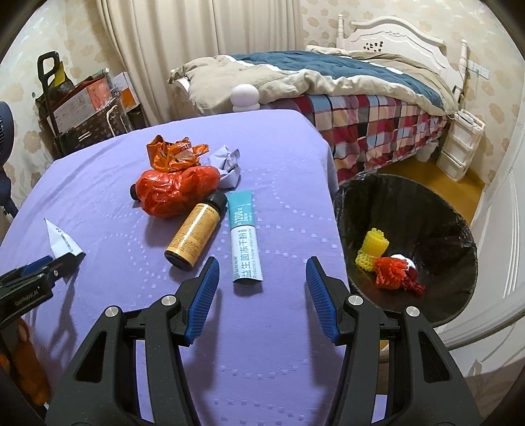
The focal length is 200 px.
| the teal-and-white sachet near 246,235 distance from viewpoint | 14.5 cm |
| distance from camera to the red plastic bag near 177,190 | 15.5 cm |
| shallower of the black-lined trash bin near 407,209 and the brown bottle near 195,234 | the brown bottle |
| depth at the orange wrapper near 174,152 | 19.7 cm |
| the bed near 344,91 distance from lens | 49.8 cm |
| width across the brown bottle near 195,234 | 2.4 cm |
